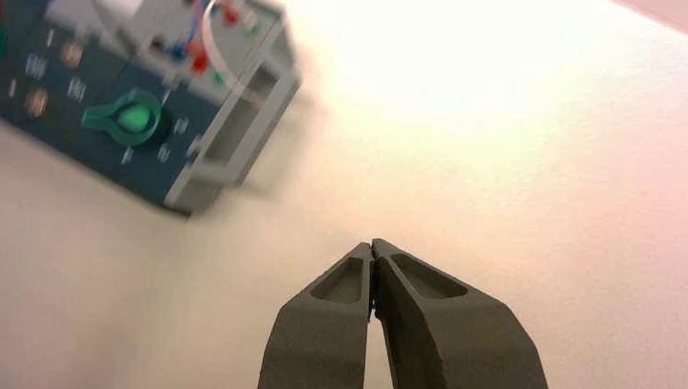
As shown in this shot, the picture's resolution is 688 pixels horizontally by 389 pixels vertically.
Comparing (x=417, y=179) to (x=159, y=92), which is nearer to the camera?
(x=159, y=92)

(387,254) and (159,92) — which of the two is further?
(159,92)

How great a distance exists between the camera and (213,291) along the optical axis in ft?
1.353

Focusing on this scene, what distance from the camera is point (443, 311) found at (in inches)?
3.23

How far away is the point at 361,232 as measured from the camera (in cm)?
42.1

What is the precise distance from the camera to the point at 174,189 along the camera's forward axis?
13.40 inches

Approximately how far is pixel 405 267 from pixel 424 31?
0.417m

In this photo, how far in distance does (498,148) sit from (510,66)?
0.103 metres

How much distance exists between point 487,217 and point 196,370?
0.345 m

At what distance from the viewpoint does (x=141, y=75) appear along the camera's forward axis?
358 mm

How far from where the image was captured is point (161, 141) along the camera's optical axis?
1.127ft

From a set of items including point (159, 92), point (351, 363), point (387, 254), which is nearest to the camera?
point (351, 363)

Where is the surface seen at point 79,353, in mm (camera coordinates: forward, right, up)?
(404, -271, -163)

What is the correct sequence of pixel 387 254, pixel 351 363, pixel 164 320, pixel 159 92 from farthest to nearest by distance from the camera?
pixel 164 320 > pixel 159 92 > pixel 387 254 > pixel 351 363

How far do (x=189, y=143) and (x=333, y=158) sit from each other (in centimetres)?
15.3

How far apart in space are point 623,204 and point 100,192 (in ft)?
1.905

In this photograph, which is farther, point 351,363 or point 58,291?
point 58,291

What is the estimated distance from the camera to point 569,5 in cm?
46.2

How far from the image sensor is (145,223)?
0.425 metres

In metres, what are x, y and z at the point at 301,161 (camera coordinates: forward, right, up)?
(0.434, -0.047, 0.037)

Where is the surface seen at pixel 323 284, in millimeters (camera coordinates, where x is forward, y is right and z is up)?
(97, -5, -22)

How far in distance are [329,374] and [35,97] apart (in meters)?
0.418

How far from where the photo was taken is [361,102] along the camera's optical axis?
1.458ft
